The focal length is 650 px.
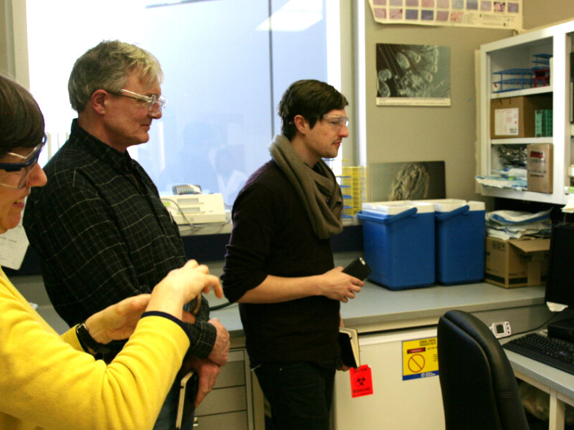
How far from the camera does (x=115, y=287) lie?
1507mm

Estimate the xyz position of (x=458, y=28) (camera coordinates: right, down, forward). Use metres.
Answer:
(0.85, -0.92, 3.12)

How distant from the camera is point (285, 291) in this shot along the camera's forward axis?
6.20 ft

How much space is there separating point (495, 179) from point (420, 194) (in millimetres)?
369

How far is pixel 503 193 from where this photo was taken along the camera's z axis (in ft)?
9.68

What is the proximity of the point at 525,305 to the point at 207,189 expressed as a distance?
1518 mm

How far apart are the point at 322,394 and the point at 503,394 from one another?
0.93 m

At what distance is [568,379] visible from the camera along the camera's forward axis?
1910mm

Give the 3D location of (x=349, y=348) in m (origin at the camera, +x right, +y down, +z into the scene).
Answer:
(0.21, 0.44, 2.11)

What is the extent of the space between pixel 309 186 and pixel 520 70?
60.4 inches

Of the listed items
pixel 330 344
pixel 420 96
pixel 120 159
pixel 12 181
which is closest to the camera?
pixel 12 181

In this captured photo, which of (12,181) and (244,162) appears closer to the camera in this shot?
(12,181)

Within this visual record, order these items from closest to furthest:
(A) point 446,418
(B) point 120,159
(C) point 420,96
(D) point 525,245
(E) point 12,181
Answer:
1. (E) point 12,181
2. (A) point 446,418
3. (B) point 120,159
4. (D) point 525,245
5. (C) point 420,96

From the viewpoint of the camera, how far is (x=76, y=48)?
2.92 m

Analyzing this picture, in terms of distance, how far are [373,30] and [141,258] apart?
6.29 ft

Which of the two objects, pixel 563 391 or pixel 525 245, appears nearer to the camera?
pixel 563 391

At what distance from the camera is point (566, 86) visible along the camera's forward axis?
8.15 ft

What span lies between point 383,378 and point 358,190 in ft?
3.30

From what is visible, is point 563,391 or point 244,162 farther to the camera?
point 244,162

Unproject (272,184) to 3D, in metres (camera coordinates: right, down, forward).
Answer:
(-0.04, -0.09, 1.92)

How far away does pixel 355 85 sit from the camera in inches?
125

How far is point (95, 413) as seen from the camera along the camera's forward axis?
82cm

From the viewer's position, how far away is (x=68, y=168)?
1.55 meters
